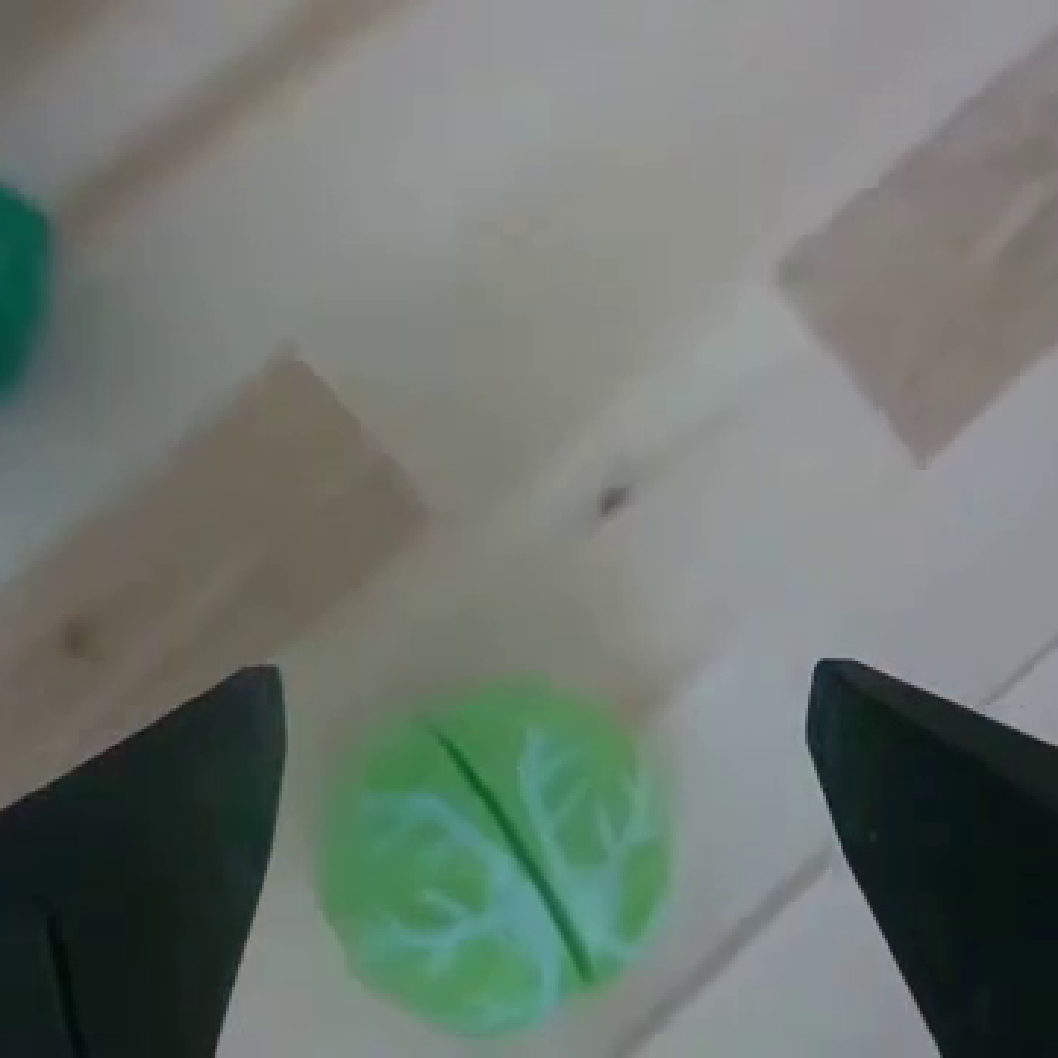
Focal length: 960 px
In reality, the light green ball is 2 in wide.
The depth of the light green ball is 5 in.
